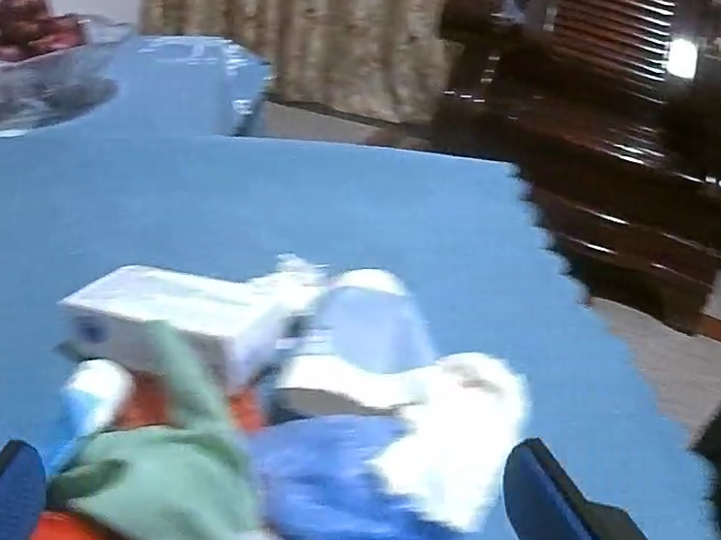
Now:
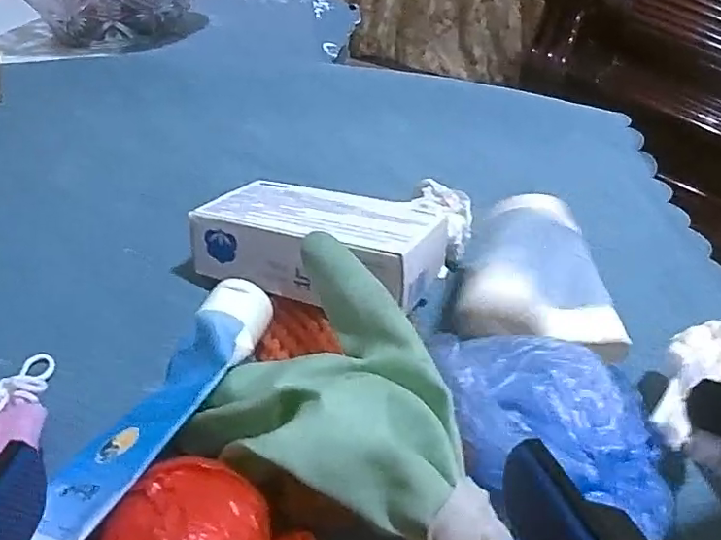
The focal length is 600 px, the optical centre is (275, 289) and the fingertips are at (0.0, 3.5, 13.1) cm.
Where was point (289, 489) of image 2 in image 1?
[116, 536]
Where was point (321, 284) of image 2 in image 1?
[160, 365]
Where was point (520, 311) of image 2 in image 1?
[327, 383]
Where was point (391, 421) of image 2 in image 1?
[191, 483]
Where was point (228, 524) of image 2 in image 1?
out of view
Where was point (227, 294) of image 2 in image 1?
[87, 374]
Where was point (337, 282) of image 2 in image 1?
[167, 365]
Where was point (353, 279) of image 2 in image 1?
[177, 363]
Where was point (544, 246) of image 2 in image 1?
[362, 321]
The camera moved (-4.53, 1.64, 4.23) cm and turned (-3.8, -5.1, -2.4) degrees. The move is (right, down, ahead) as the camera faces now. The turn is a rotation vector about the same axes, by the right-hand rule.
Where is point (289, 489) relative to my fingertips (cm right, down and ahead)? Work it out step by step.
In image 1: (116, 536)
Lens distortion: too large to triangulate
Estimated depth ≈ 16.3 cm
Right of the camera ≈ 0.4 cm
Down from the camera ≈ 5.7 cm
From the fingertips = (right, down, depth) - fingertips = (0.4, 5.7, 16.3) - (0.0, 3.5, 13.1) = (0.4, 2.2, 3.2) cm
Would the fingertips close on that exact spot? no
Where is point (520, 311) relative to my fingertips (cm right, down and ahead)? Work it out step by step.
In image 1: (327, 383)
Lens distortion: too large to triangulate
Estimated depth ≈ 23.8 cm
Right of the camera ≈ 10.3 cm
Down from the camera ≈ 0.9 cm
From the fingertips = (right, down, depth) - fingertips = (10.3, 0.9, 23.8) - (0.0, 3.5, 13.1) = (10.3, -2.6, 10.7) cm
Would the fingertips close on that exact spot? no
